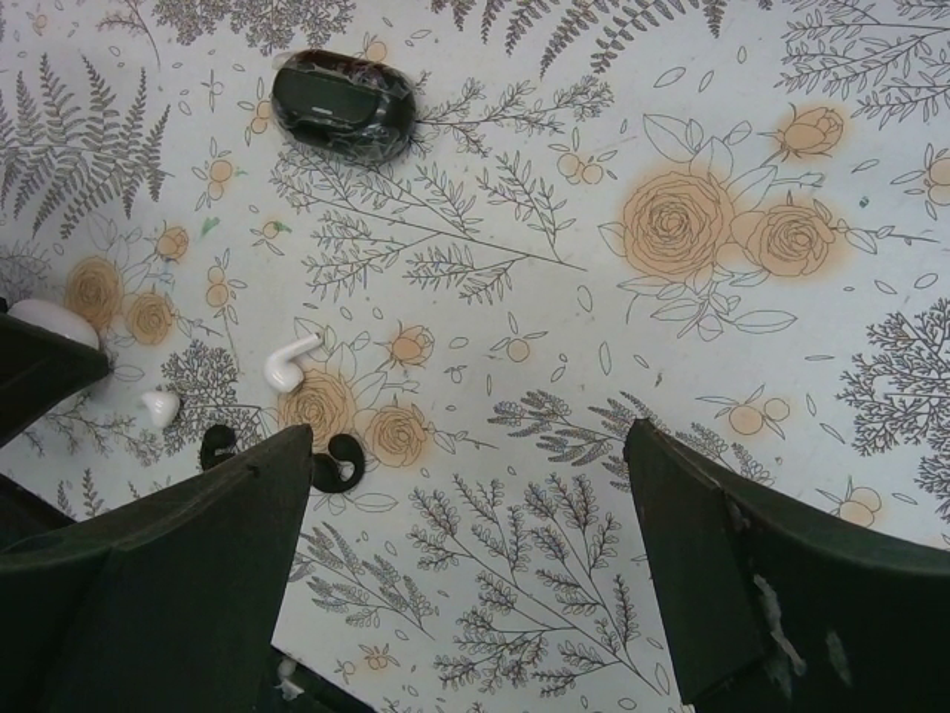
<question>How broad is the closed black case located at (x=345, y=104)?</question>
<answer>0.038 meters</answer>
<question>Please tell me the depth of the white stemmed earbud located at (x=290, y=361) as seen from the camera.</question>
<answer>0.260 meters</answer>
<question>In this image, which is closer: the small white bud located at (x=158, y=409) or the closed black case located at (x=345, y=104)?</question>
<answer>the closed black case</answer>
